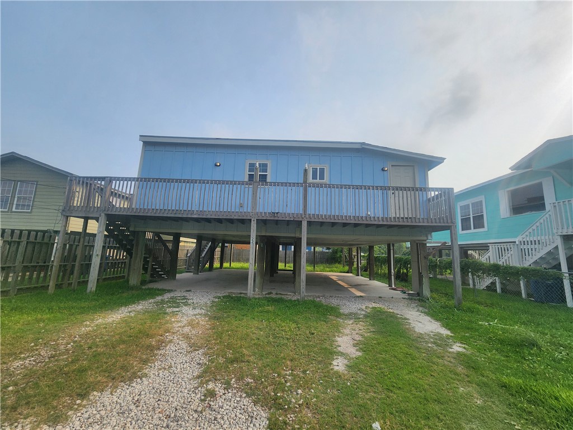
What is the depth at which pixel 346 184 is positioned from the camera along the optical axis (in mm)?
8633

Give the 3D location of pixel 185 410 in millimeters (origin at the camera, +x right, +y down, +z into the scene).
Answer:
(-1053, 2034, 2432)

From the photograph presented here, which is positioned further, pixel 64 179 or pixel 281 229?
pixel 64 179

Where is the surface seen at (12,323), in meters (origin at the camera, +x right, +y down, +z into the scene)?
(-5.37, 2.12, 4.57)

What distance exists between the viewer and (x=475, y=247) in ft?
44.9

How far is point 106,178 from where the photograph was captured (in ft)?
25.9

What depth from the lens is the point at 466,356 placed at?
3.86 meters

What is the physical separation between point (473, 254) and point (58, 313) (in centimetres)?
1920

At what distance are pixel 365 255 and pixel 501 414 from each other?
22.6 metres

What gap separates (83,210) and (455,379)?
10.5m

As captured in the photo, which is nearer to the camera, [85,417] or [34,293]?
[85,417]

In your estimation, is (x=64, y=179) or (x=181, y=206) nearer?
(x=181, y=206)

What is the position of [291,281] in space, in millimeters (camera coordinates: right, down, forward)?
(286, 3570, 12555)

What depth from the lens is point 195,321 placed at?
5250mm

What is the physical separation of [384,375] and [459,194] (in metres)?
15.3

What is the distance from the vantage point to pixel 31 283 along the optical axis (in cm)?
708

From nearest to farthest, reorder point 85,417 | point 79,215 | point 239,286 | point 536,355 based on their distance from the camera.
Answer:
point 85,417, point 536,355, point 79,215, point 239,286

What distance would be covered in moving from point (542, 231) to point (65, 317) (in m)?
15.4

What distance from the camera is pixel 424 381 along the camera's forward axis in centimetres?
305

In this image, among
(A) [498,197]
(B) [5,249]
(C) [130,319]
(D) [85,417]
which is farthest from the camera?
(A) [498,197]

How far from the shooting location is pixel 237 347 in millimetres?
3928

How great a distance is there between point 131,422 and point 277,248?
14259 mm

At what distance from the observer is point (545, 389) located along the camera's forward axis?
2.84 m
